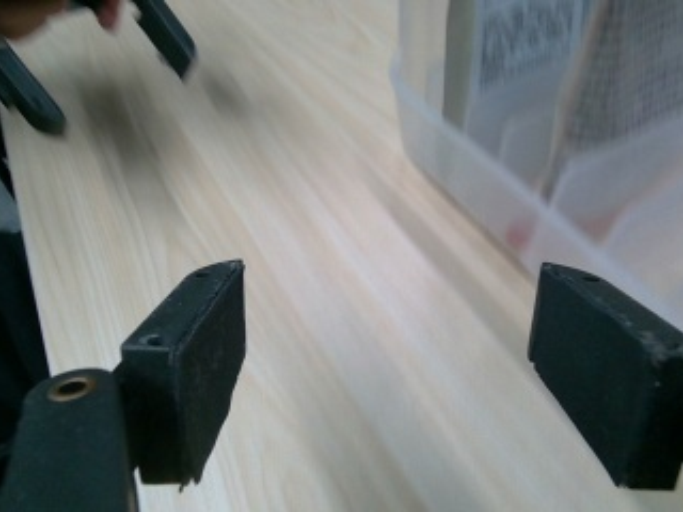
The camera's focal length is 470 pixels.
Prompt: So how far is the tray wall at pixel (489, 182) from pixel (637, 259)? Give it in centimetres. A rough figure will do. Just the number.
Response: 8

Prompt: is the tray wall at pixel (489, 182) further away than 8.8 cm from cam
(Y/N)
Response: Y

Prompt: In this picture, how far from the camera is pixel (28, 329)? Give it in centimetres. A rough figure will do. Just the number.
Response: 28

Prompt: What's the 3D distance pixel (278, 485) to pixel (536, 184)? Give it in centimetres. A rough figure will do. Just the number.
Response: 15

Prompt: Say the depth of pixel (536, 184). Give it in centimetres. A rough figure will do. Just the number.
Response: 18

